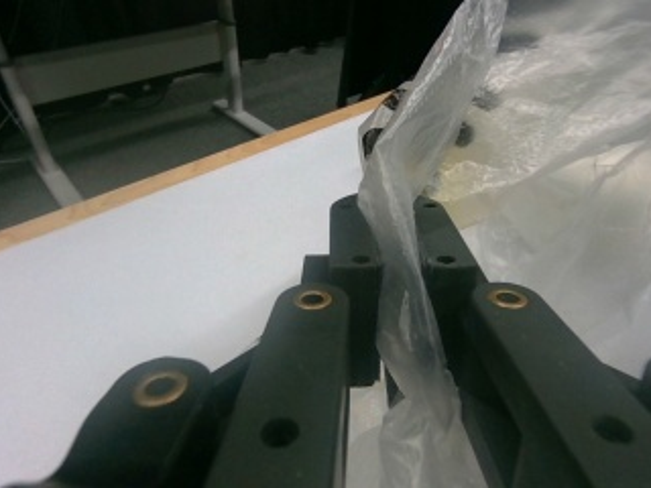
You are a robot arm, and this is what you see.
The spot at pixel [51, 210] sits 1.45 m from the camera.
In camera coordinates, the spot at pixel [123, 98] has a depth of 2.05 m.
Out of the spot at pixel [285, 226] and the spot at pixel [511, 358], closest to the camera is the spot at pixel [511, 358].
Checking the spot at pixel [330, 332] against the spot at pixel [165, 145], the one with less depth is the spot at pixel [330, 332].
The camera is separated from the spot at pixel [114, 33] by 1.89 m.
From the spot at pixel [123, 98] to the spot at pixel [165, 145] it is 0.48 m.
